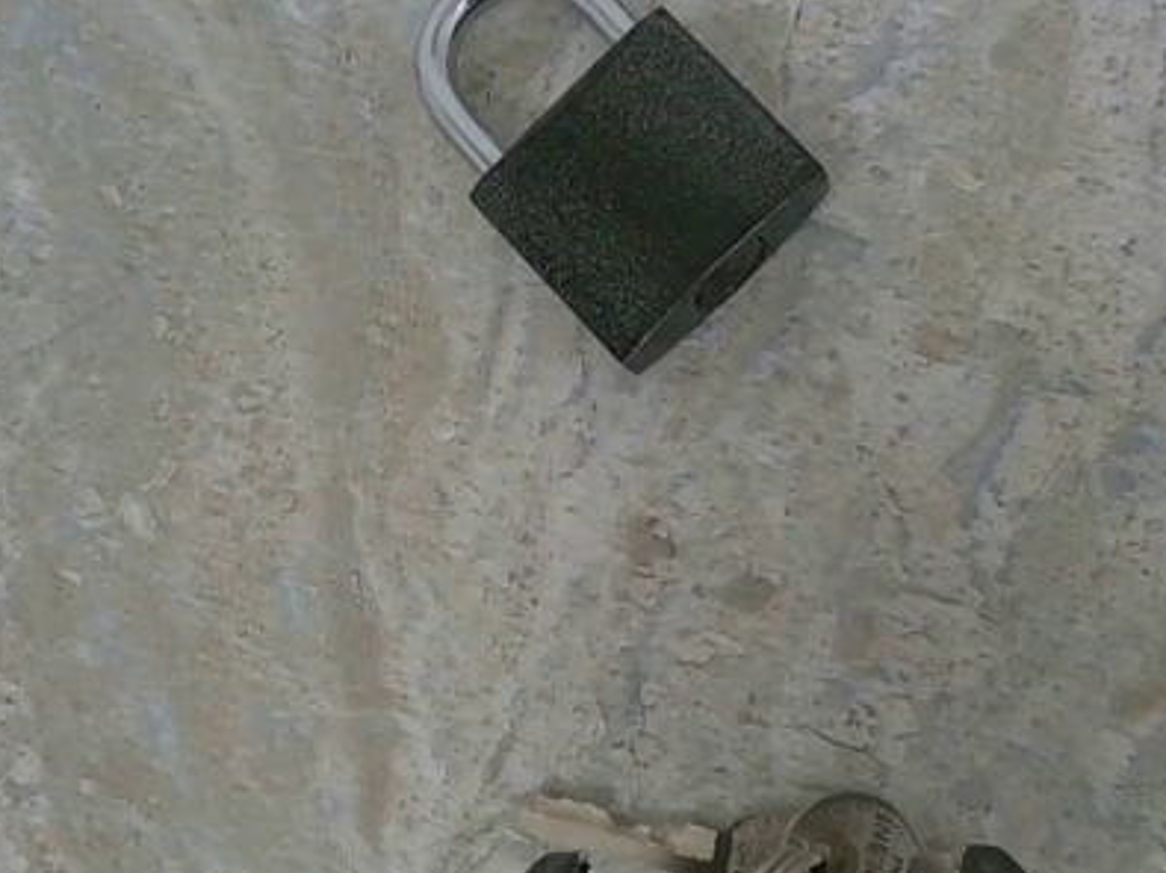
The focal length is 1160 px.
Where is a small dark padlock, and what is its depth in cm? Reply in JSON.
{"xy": [636, 184], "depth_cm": 13.0}
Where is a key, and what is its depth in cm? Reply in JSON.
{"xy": [798, 871], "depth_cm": 13.4}
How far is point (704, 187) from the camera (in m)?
0.13
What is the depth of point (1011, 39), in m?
0.14
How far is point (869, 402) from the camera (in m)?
0.14
